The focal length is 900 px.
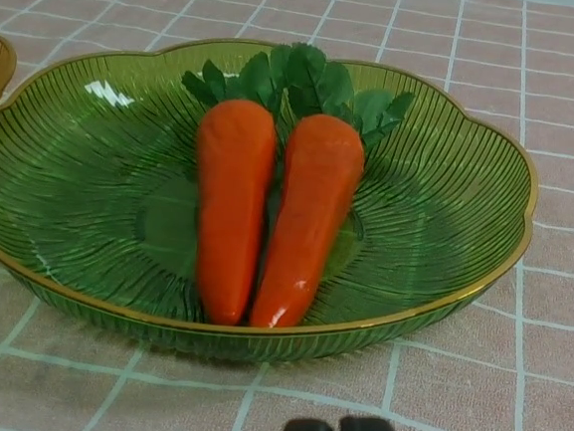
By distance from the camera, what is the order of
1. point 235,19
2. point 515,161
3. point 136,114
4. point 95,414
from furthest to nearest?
point 235,19
point 136,114
point 515,161
point 95,414

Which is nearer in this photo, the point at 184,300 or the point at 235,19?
the point at 184,300

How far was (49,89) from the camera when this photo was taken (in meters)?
0.446

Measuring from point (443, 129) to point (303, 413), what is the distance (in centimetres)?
19.6

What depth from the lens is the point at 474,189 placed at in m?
0.434

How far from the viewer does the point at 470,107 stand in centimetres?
55.6

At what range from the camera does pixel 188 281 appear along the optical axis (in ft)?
1.266

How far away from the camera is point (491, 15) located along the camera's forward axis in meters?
0.698

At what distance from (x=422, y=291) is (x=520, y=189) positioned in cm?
6.6

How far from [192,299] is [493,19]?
1.356ft

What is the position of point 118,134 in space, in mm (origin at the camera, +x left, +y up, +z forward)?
(86, 41, 465)

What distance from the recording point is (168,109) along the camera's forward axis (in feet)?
1.582

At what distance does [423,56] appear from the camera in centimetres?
62.1

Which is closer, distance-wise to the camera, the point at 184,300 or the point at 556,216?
the point at 184,300

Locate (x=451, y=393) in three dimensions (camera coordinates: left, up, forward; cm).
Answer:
(-6.3, -6.8, 34.1)

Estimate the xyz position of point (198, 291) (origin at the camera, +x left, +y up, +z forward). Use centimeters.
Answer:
(3.5, -3.0, 35.7)

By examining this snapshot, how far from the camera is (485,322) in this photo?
380 millimetres

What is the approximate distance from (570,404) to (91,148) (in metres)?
0.256

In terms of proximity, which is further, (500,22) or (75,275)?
(500,22)

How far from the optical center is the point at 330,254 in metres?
0.412

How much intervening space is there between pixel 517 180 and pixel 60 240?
207mm

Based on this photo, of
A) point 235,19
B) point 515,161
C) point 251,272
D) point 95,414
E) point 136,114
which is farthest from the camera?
point 235,19

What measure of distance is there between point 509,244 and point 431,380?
6.7 cm
